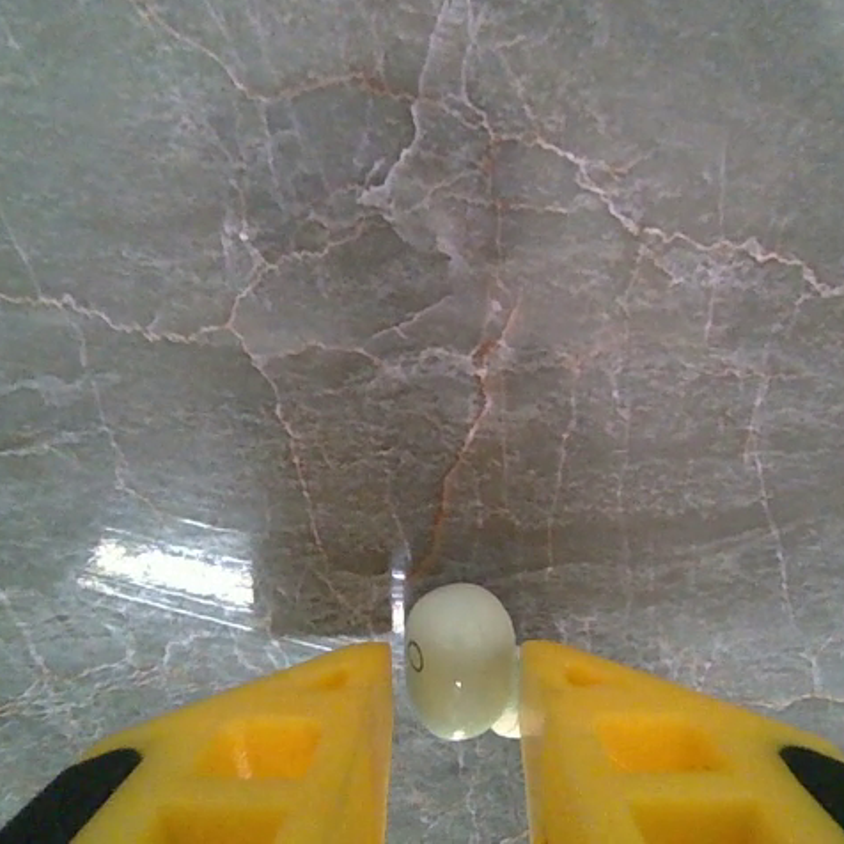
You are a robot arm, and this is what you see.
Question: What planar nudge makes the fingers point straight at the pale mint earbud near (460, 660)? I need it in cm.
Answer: Right by 0.0 cm, then up by 0.3 cm

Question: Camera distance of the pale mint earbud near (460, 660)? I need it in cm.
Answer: Around 9.1 cm

